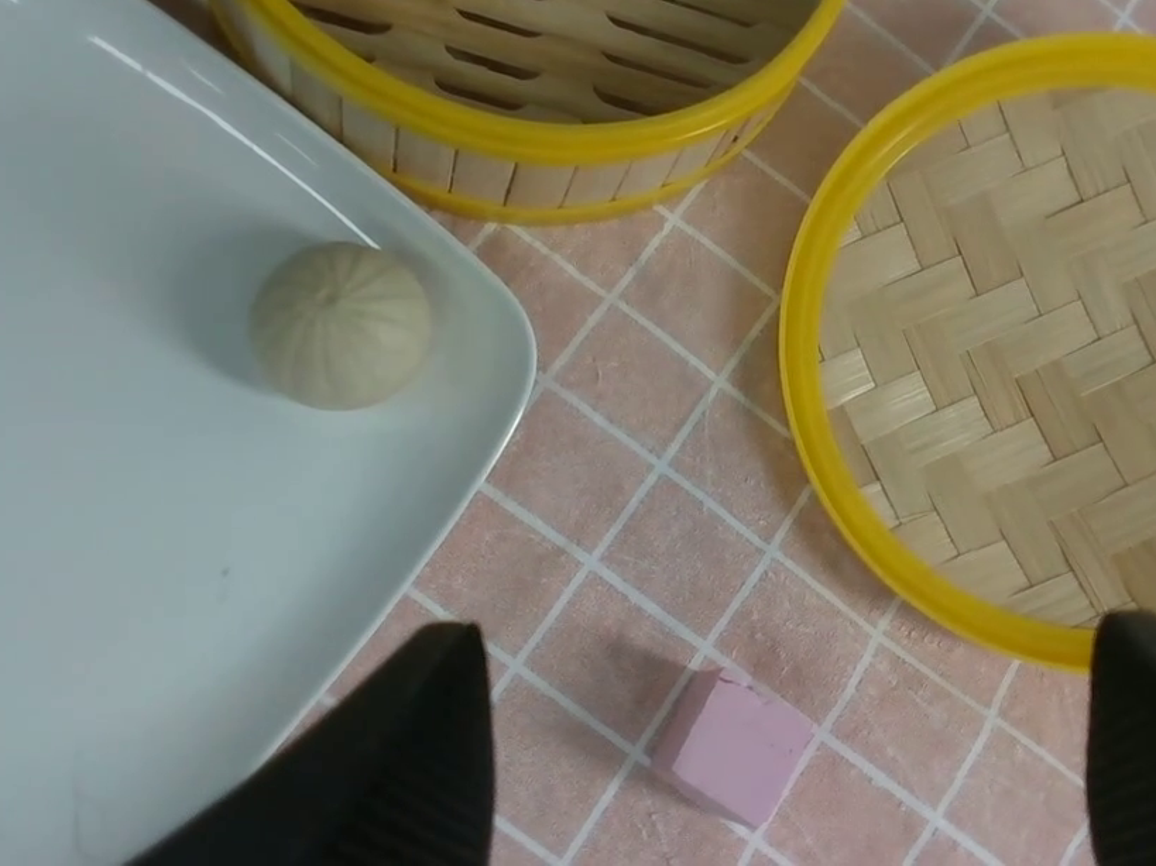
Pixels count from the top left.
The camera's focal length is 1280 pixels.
(1) Which way should I push the small pink cube seen at x=734, y=736 to get it closer to the shallow yellow-rimmed woven disc: left or right, from the camera's view?
A) left B) right
Solution: B
(2) Suppose an object were set at the exact midpoint of the shallow yellow-rimmed woven disc and the small pink cube seen at x=734, y=736. Would it show up right of the shallow yellow-rimmed woven disc in the image?
A) no B) yes
Solution: A
(3) Tapping the white plate seen at x=119, y=543 on its right edge sends it which way, away from the centre or toward the centre of the image?
A) away from the centre B) toward the centre
Solution: A
(4) In a NumPy image array indexed as img[row, col] with row 0 at the top, is the row index of the shallow yellow-rimmed woven disc smaller than that of the small pink cube seen at x=734, y=736?
A) yes B) no
Solution: A
(5) Suppose the image is cut down the middle and the two halves trade places. Would the part of the white plate seen at x=119, y=543 then sit in the right-hand half?
A) yes B) no
Solution: A
